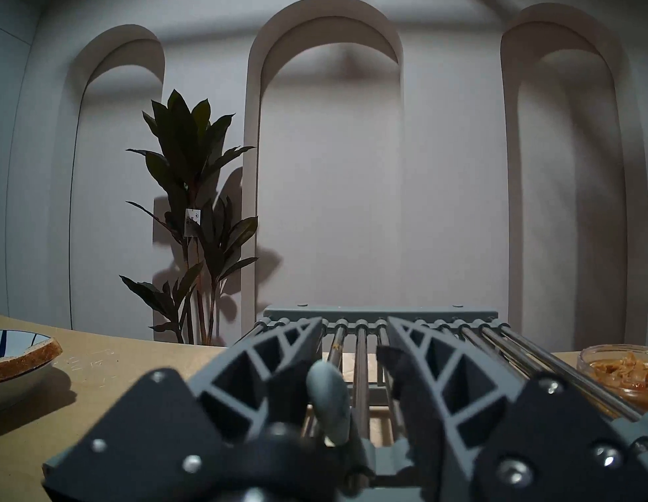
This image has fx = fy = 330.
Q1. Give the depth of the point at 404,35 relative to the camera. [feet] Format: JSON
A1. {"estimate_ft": 4.8}

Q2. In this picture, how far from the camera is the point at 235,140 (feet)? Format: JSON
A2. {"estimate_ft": 5.2}

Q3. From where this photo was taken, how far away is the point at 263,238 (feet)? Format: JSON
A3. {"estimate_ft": 5.9}

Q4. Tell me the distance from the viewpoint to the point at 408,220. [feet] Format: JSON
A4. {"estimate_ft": 4.8}

